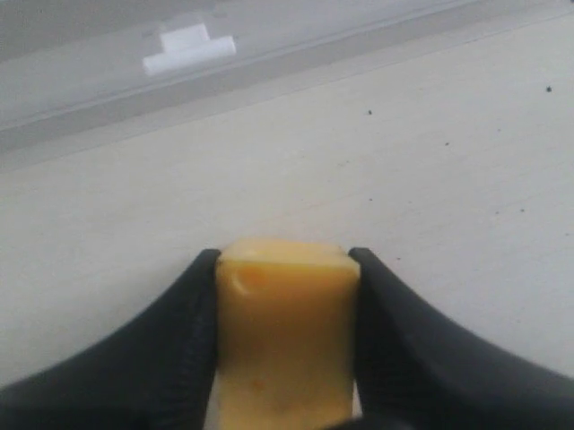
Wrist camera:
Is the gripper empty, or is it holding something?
The gripper is holding something between its fingers.
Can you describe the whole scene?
Two dark gripper fingers reach in from the bottom and hold an orange-yellow block-like object between them. Behind it is a pale, off-white surface with a few small dark specks. A grey band runs across the top, with a white T-shaped piece on it at the upper left.
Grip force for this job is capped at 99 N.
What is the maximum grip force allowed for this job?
99 N
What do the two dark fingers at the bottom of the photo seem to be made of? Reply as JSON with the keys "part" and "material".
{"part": "dark fingers", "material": "plastic or rubber"}
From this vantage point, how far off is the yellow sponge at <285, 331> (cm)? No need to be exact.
10
